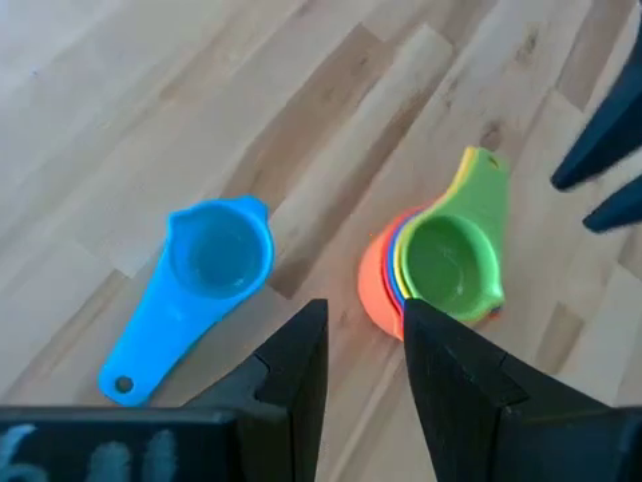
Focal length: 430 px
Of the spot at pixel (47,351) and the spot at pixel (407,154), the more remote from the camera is the spot at pixel (407,154).
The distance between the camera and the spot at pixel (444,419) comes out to 7.9 centimeters.
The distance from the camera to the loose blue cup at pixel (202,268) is 27.7 centimeters.
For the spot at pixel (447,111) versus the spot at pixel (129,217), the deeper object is the spot at pixel (447,111).
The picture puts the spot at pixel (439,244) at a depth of 27.7 centimeters.
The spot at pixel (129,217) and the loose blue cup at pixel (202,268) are 5.7 centimeters apart.
